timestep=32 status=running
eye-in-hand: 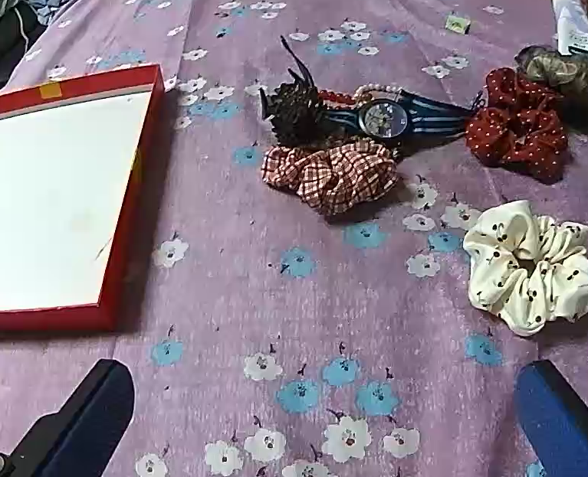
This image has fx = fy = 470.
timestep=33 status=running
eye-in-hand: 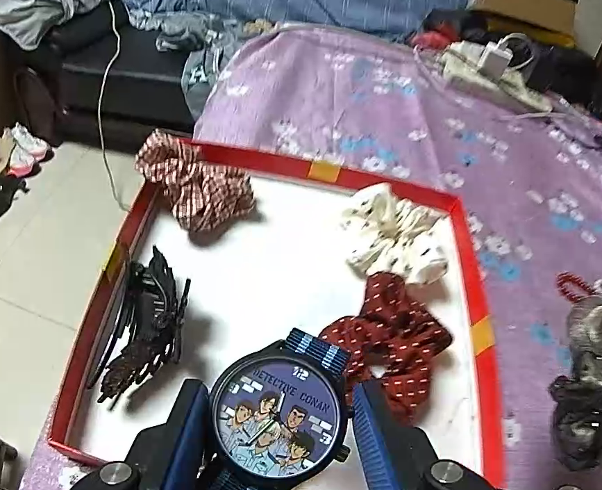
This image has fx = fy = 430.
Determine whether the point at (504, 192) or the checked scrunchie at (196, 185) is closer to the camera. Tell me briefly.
The checked scrunchie at (196, 185) is closer to the camera.

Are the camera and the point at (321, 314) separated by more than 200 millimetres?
yes

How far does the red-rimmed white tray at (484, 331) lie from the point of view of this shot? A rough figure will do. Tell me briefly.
Approximately 281 millimetres.

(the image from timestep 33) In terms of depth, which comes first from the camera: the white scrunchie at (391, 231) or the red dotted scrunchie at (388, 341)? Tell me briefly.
Should be the red dotted scrunchie.

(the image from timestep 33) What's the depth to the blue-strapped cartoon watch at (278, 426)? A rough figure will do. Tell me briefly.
Roughly 103 millimetres.

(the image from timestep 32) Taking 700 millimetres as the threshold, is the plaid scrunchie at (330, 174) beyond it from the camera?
no

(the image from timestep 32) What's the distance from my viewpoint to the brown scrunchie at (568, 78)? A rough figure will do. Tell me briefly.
310 millimetres or so.

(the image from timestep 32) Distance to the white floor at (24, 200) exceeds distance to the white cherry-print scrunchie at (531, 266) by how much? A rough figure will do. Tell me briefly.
Looks like 93 millimetres.

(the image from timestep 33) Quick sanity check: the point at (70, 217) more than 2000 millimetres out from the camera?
no

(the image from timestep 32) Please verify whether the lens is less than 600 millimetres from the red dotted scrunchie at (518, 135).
yes

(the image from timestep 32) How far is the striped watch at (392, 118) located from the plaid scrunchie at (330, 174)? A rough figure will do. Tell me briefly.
The distance is about 86 millimetres.

